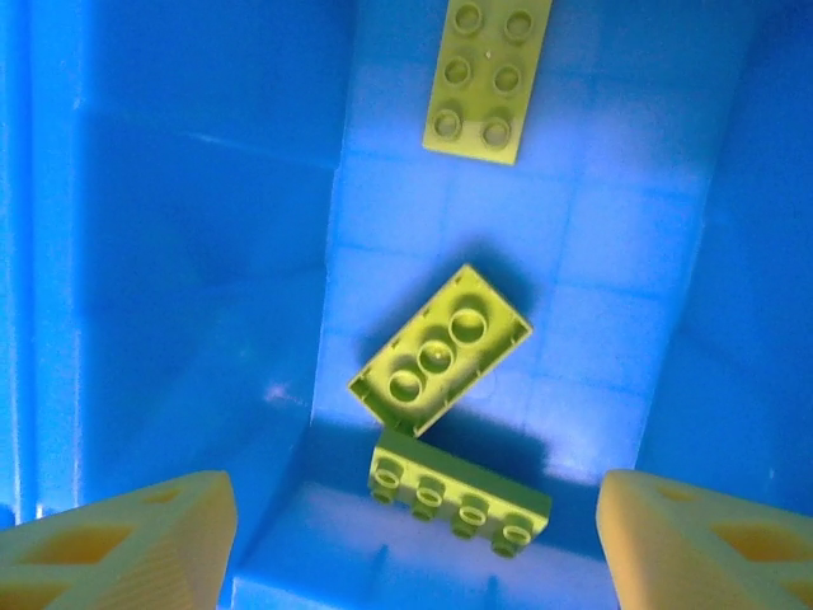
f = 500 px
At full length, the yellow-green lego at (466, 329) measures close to 6.4 cm.
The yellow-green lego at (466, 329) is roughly 3.1 cm across.
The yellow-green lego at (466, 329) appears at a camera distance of 17.3 cm.
